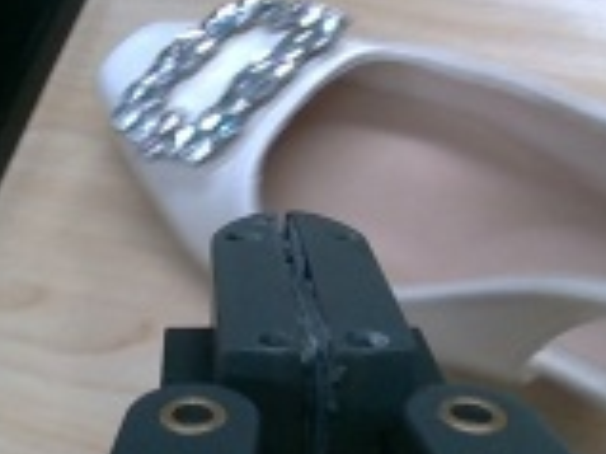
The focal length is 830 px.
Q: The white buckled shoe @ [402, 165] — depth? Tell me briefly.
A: The z-distance from the camera to the white buckled shoe @ [402, 165] is 8.3 inches.
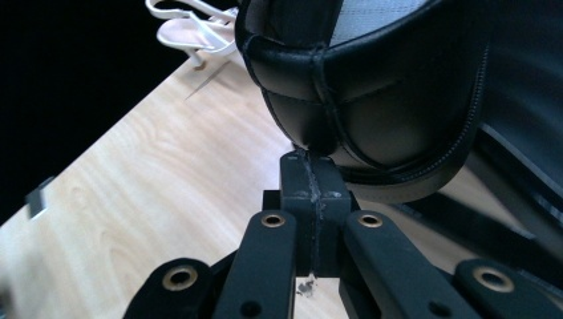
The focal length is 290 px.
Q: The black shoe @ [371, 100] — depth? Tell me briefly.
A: The z-distance from the camera to the black shoe @ [371, 100] is 3.0 inches.
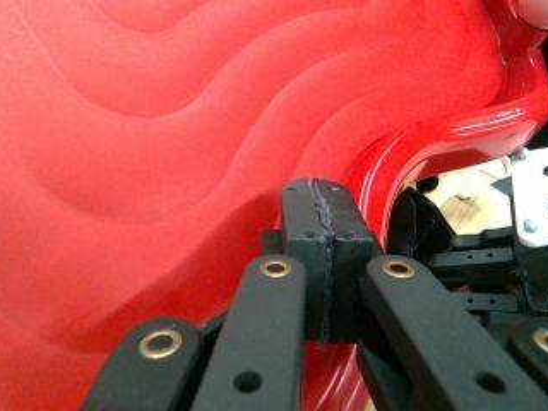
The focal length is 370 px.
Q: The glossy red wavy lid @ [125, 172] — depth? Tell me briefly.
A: The z-distance from the camera to the glossy red wavy lid @ [125, 172] is 4.9 inches.
